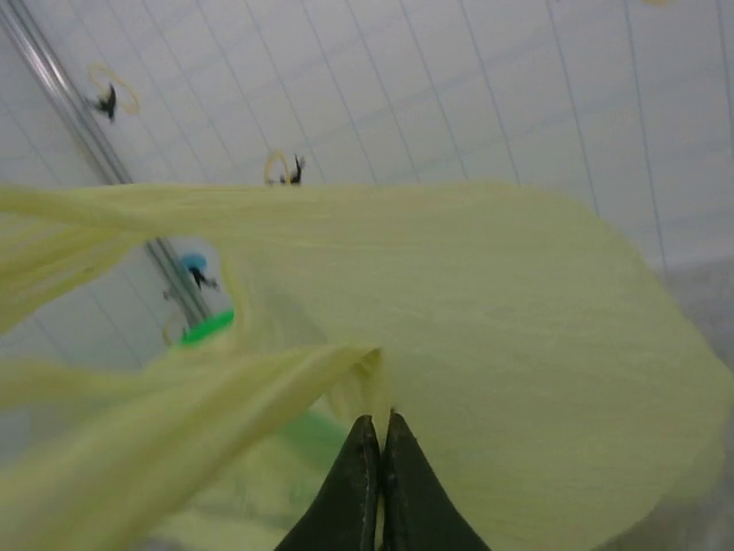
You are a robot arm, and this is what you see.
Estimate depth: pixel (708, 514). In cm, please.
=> 26.4 cm
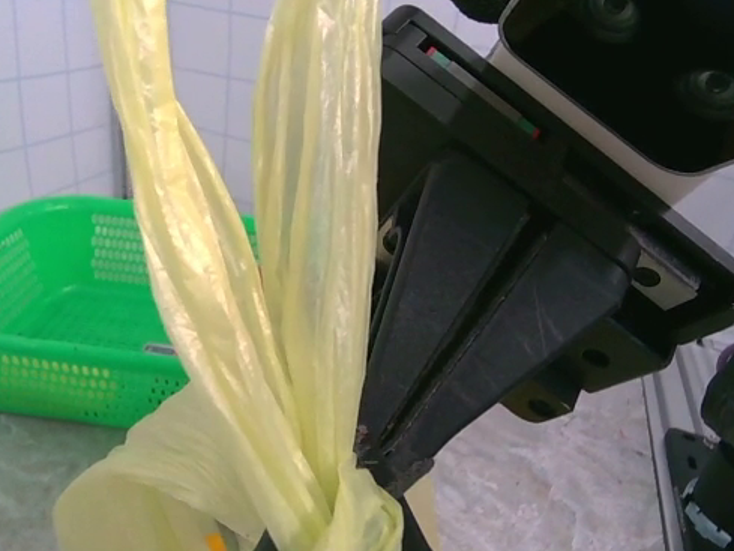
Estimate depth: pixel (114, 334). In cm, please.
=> 55.1 cm
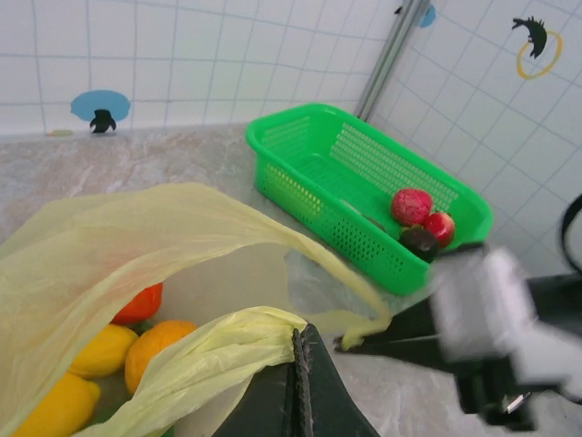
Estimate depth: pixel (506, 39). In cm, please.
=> 68.5 cm
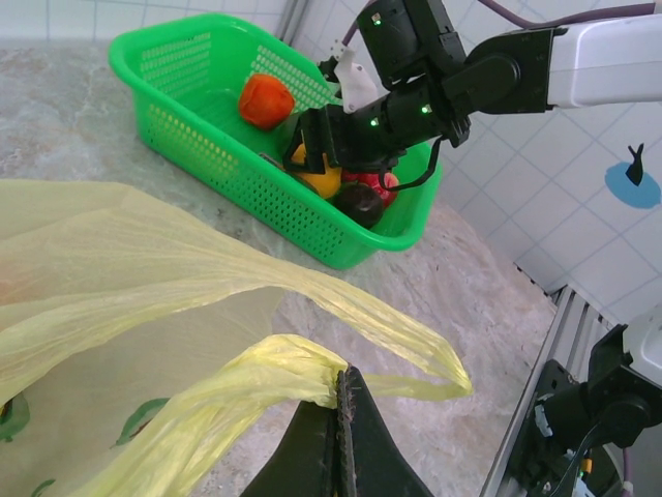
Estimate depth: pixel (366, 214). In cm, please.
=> 49.2 cm
